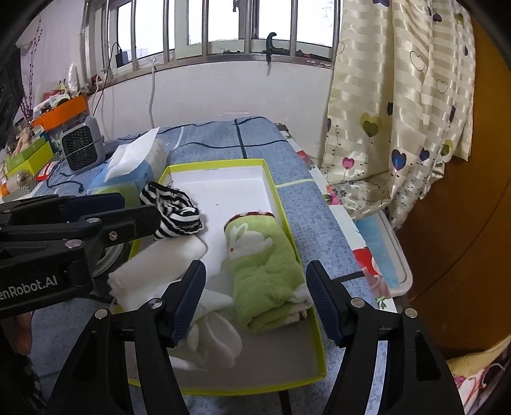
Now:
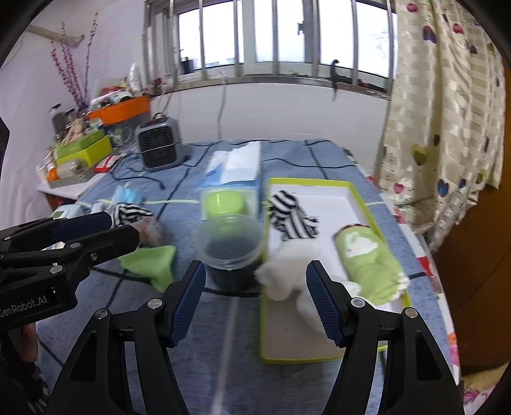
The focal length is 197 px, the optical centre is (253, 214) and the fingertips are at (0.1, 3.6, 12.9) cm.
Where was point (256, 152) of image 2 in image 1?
[152, 141]
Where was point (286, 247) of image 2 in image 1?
[149, 249]
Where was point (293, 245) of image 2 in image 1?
[153, 246]
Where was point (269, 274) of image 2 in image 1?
[114, 283]
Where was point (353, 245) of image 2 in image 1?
[237, 242]
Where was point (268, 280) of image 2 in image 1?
[116, 289]
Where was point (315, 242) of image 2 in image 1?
[191, 240]
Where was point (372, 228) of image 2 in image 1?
[278, 215]
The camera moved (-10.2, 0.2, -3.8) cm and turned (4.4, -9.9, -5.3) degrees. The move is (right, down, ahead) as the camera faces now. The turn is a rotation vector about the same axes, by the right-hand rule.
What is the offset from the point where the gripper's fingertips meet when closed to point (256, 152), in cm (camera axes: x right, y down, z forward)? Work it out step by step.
In image 1: (152, 141)
Lens distortion: too large to triangulate
Depth ≈ 32.0 cm
Right of the camera ≈ 0.5 cm
Down from the camera ≈ -10.4 cm
From the fingertips = (right, down, depth) - fingertips = (0.5, -10.4, 32.0) - (0.1, 3.6, 12.9) = (0.4, -14.0, 19.1) cm
If I closed now, would that point be between the fingertips? no
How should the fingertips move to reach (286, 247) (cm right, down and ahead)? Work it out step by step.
In image 1: (149, 249)
Lens distortion: too large to triangulate
Depth ≈ 20.3 cm
Right of the camera = (x - centre x) * depth / focal length = (286 - 253) * 20.3 / 197 = 3.4 cm
Down from the camera = (y - centre y) * depth / focal length = (247 - 214) * 20.3 / 197 = 3.4 cm
From the fingertips = (right, down, depth) - fingertips = (3.4, 3.4, 20.3) - (0.1, 3.6, 12.9) = (3.3, -0.2, 7.4) cm
If I closed now, would that point be between the fingertips? no
